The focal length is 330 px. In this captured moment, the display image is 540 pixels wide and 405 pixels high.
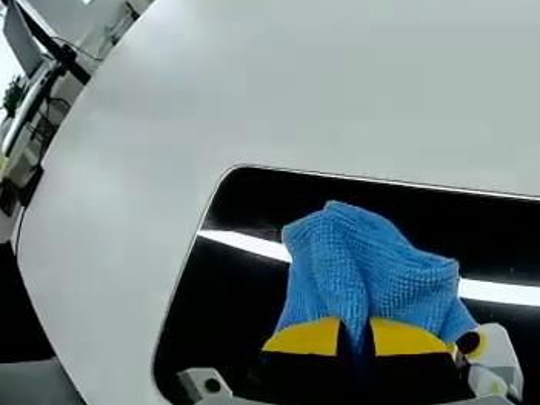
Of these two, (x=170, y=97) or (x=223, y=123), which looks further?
(x=170, y=97)

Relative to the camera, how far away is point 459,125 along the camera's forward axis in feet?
0.481

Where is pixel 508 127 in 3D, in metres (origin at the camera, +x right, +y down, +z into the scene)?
(0.121, -0.038, 0.130)

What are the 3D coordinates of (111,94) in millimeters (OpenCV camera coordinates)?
(-285, -176, 495)

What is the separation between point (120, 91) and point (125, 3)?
468.7 centimetres

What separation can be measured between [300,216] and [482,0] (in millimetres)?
215

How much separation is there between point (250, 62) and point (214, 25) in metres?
0.155

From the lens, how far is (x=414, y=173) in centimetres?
15.0

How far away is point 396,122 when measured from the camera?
17.0 centimetres

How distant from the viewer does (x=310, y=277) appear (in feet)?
0.427

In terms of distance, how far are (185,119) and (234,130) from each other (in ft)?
0.253

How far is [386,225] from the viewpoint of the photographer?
129 millimetres

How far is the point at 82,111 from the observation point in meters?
0.581

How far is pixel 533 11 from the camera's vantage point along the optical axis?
0.143 m

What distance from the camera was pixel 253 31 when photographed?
31.4 cm

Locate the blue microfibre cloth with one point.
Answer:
[366, 270]

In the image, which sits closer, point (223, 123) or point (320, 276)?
point (320, 276)

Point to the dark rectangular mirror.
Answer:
(528,245)

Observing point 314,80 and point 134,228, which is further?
point 134,228
